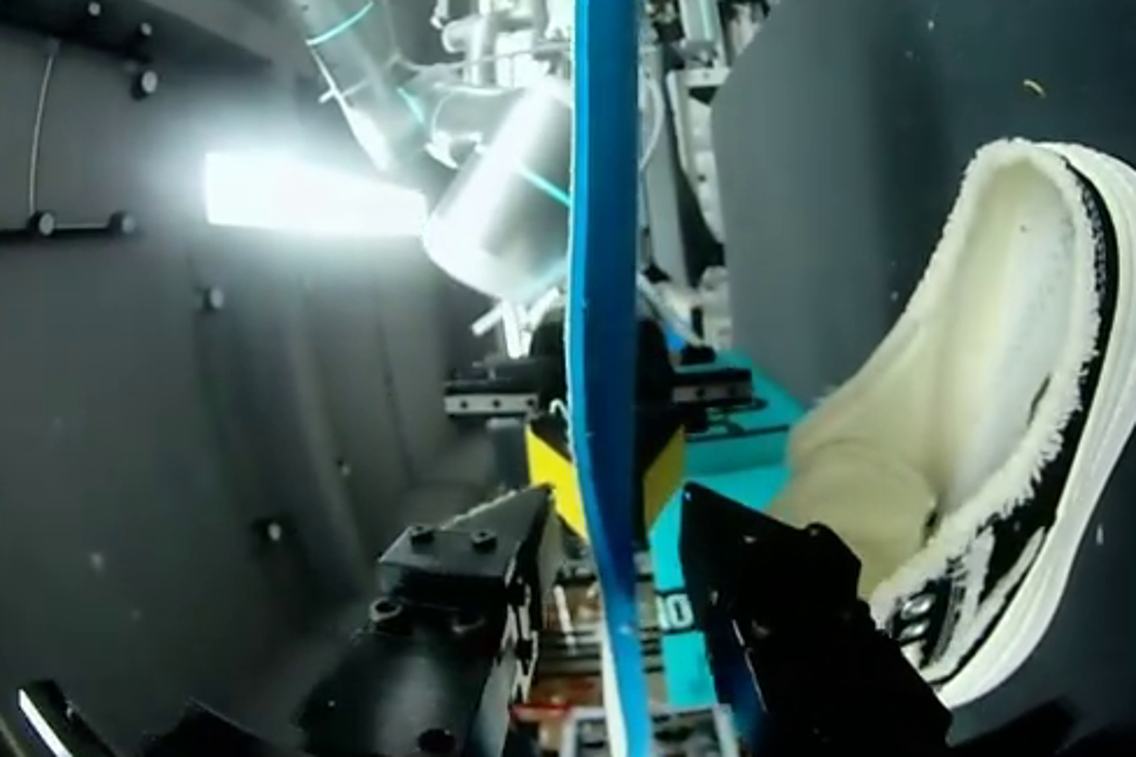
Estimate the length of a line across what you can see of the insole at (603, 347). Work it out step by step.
True span ≈ 1.2 cm
Edges: (566, 348), (636, 347)
Apparent span = √((636 − 566)² + (348 − 347)²) = 70 px
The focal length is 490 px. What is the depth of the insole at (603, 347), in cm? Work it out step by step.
Depth = focal length × true span ÷ apparent span = 490 × 1.2 ÷ 70 = 8.4 cm
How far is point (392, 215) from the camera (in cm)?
277.4
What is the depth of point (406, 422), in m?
4.102
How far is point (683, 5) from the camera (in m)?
2.558
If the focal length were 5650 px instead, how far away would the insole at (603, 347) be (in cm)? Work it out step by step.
Depth = focal length × true span ÷ apparent span = 5650 × 1.2 ÷ 70 = 96.9 cm
